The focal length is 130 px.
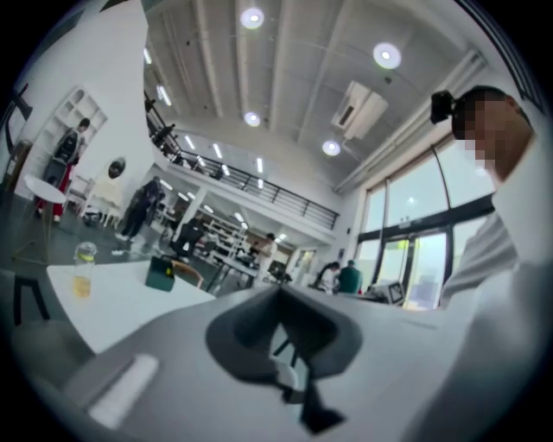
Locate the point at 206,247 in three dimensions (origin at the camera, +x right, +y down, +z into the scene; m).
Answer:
(-2.010, 0.732, 3.435)

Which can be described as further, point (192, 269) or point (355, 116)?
point (355, 116)

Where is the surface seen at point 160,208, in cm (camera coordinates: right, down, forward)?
(-752.8, -85.7, 673.6)

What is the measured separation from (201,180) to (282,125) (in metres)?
3.970

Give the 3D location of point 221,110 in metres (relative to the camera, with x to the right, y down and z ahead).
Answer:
(-2.680, -5.343, 4.881)

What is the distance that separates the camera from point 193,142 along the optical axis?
264.44 inches

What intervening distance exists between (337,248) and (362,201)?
1710mm

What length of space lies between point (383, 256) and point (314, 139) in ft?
15.663

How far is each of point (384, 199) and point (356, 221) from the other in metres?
1.011

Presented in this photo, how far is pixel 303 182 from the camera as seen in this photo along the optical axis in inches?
195.99

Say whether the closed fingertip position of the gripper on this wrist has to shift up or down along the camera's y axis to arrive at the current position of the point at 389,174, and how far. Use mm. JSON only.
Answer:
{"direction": "up", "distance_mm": 1398}

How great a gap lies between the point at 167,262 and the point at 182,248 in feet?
6.751

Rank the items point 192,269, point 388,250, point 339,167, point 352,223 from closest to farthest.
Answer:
point 192,269, point 388,250, point 352,223, point 339,167

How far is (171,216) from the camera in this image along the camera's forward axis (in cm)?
703.5

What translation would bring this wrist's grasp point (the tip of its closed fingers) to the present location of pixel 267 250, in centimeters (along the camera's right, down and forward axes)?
(-23.3, 60.1, 277.8)

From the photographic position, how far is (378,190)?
11.221 feet

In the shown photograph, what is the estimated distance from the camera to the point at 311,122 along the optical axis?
4.051 m

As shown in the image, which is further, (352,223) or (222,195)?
(222,195)

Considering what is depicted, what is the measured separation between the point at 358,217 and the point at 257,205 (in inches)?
125.99

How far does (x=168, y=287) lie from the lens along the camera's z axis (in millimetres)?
497

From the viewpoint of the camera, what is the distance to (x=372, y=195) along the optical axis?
3638 mm

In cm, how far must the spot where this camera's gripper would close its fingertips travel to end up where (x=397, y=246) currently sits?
326.9

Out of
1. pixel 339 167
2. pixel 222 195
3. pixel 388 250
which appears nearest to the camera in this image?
pixel 388 250

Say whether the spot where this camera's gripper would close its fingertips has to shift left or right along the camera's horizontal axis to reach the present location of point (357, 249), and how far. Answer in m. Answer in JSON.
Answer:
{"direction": "right", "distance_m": 2.265}

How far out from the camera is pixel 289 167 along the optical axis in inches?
198.84

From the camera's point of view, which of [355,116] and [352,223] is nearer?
[355,116]

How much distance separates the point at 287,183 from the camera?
491.9 centimetres
